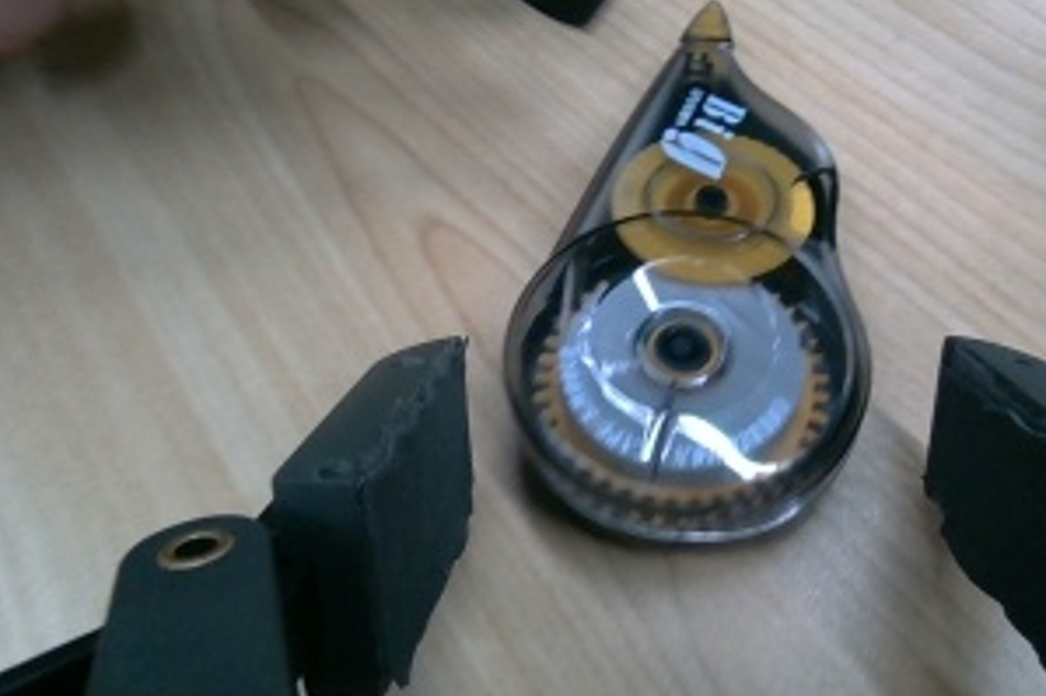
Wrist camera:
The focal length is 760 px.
required jaw opening for the correction tape dispenser located at (687, 365) (mm): 49
the correction tape dispenser located at (687, 365) depth from viewpoint (mm): 100
